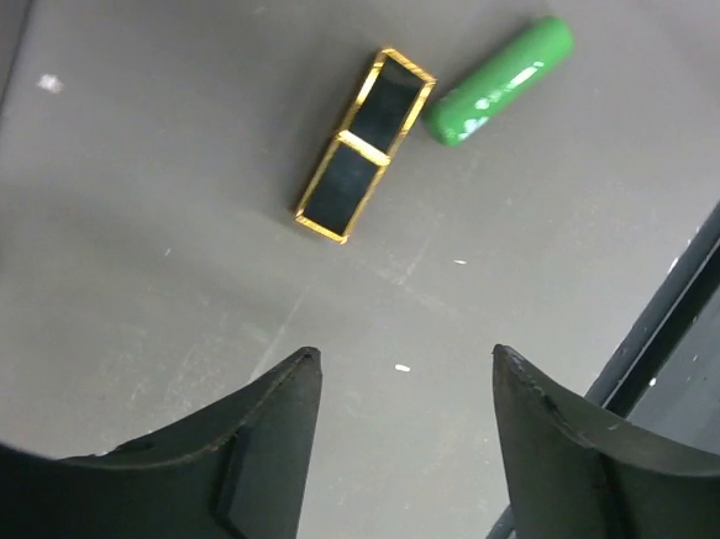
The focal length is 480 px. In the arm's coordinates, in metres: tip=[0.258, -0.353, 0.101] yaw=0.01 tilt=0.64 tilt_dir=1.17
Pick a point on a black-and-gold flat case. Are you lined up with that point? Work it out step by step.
Black-and-gold flat case: pixel (364, 146)
Where the gripper would land, going straight down: (354, 288)
Offset right in the image ≈ 0.002 m
Offset up in the image ≈ 0.064 m
Image right, in the arm's axes = (cos(yaw), sin(yaw)) = (cos(0.01), sin(0.01)) = (1.000, 0.010)
Image up, in the arm's axes = (-sin(yaw), cos(yaw)) = (-0.010, 1.000)
Move = offset right × image right + offset up × image up = 0.002 × (1.000, 0.010) + 0.064 × (-0.010, 1.000) = (0.001, 0.064) m
Goal = tip + move = (0.258, -0.353) + (0.001, 0.064) = (0.259, -0.289) m
Distance to move = √(0.001² + 0.064²) = 0.064 m
Lined up (within 0.02 m)? 0.064 ≥ 0.02, so no
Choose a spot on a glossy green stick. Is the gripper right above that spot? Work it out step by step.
Glossy green stick: pixel (498, 82)
Where the gripper would land, going straight down: (354, 288)
Offset right in the image ≈ 0.060 m
Offset up in the image ≈ 0.089 m
Image right, in the arm's axes = (cos(yaw), sin(yaw)) = (cos(0.01), sin(0.01)) = (1.000, 0.010)
Image up, in the arm's axes = (-sin(yaw), cos(yaw)) = (-0.010, 1.000)
Move = offset right × image right + offset up × image up = 0.060 × (1.000, 0.010) + 0.089 × (-0.010, 1.000) = (0.059, 0.090) m
Goal = tip + move = (0.258, -0.353) + (0.059, 0.090) = (0.317, -0.263) m
Distance to move = √(0.059² + 0.090²) = 0.108 m
Lined up (within 0.02 m)? 0.108 ≥ 0.02, so no
